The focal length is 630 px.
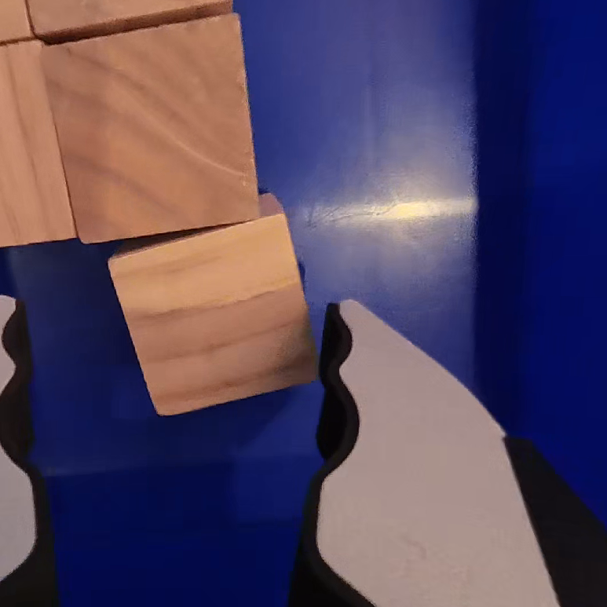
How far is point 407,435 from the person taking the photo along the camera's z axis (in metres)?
0.095

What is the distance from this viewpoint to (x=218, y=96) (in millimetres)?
124

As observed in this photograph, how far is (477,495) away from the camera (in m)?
0.086

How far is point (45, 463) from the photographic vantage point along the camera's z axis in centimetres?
18.0

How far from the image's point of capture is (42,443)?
17.9 centimetres

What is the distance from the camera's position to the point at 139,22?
0.401 ft
